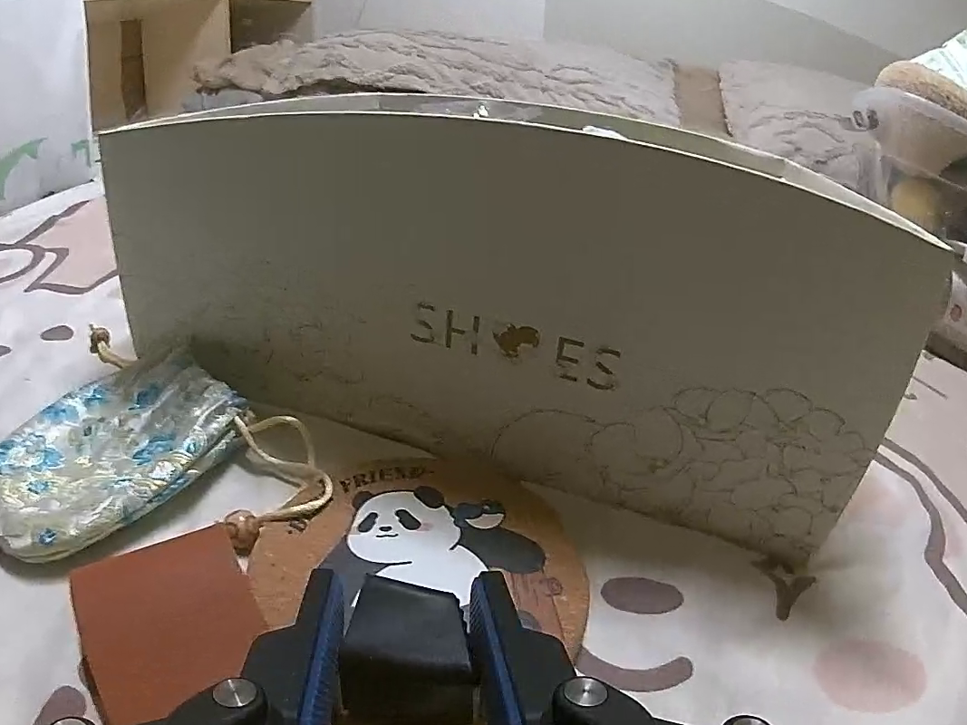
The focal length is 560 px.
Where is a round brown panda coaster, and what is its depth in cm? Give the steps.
Pixel: (420, 522)
Edge pixels: (260, 534), (583, 565)
Span in the image = √((583 − 260)² + (565 − 534)²) = 324 px
Physical span ≈ 9.4 cm
Distance = focal length × physical span ÷ span in the image = 560 × 9.4 ÷ 324 = 16.2 cm
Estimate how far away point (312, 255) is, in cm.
17.2
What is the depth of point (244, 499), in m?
0.175
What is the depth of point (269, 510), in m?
0.172
